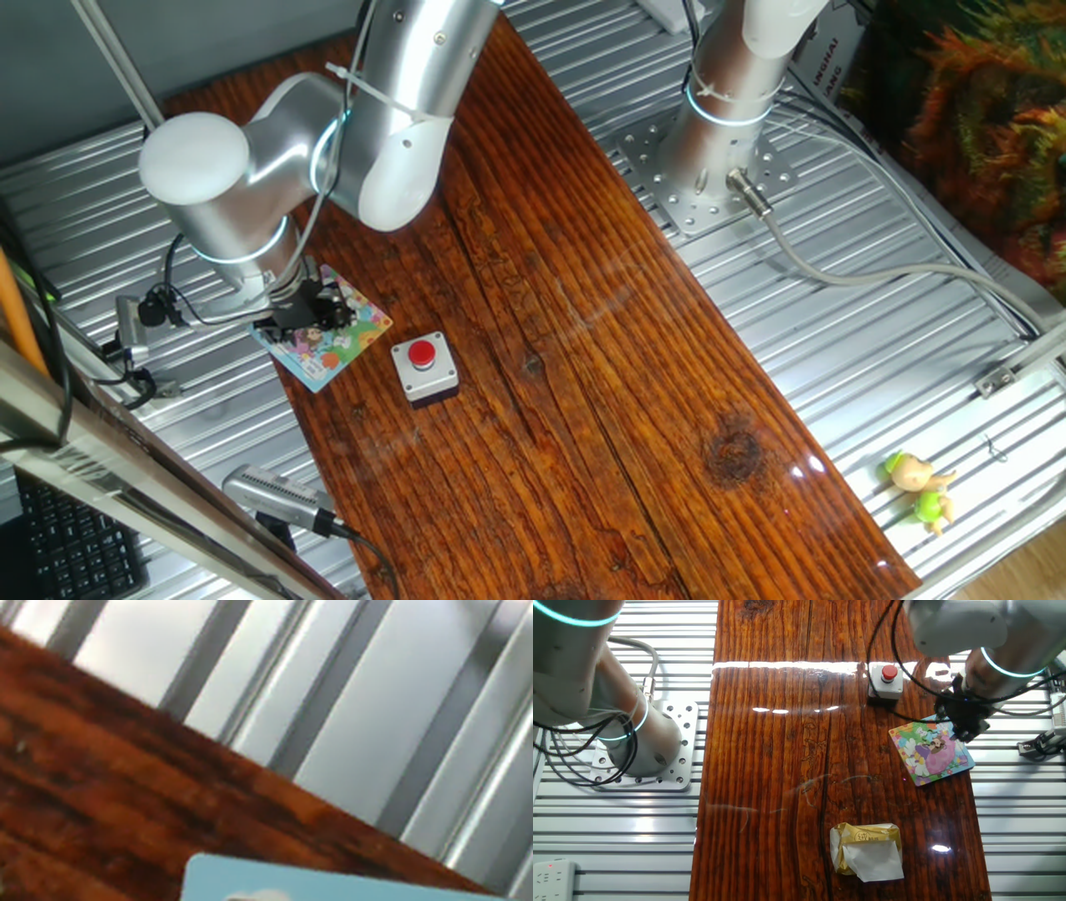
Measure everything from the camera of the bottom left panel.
> I'm wondering how far the spot at pixel (119, 633) is from the spot at pixel (281, 697). Measure in m. Roughly is fine.
0.06m
> How far does the spot at pixel (91, 841) lie from the point of view of this shot, in m? Roughly is fine.
0.30m
> Along the viewing direction, how far away is the spot at pixel (119, 633), in m? Roughly is fine.
0.30m
> Q: distance between the spot at pixel (433, 725) and the spot at pixel (394, 649), in m? Roughly is fine.
0.03m
